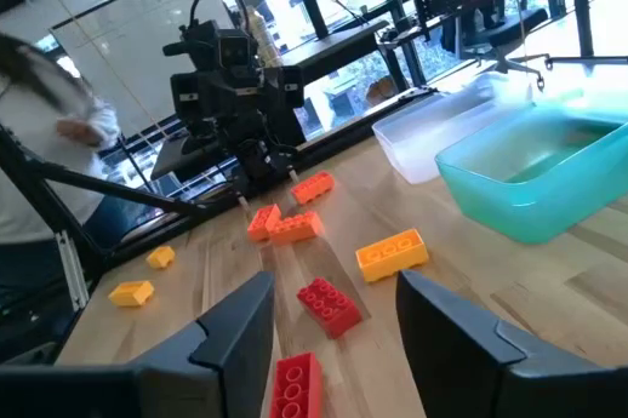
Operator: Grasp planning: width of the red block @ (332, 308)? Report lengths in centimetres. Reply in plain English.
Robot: To grasp the red block @ (332, 308), the gripper must open about 3.3 cm.
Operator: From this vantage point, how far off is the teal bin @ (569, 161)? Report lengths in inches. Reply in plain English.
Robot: From the viewpoint of this photo, the teal bin @ (569, 161) is 11.7 in away.
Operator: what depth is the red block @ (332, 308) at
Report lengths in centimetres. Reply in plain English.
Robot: From where the picture was taken, the red block @ (332, 308) is about 34.8 cm away.
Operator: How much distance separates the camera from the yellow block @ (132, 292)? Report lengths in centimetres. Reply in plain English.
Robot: From the viewpoint of this photo, the yellow block @ (132, 292) is 55.5 cm away.
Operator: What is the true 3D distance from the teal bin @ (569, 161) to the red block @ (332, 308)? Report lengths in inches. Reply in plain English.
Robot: From the teal bin @ (569, 161) to the red block @ (332, 308) it is 8.7 in.
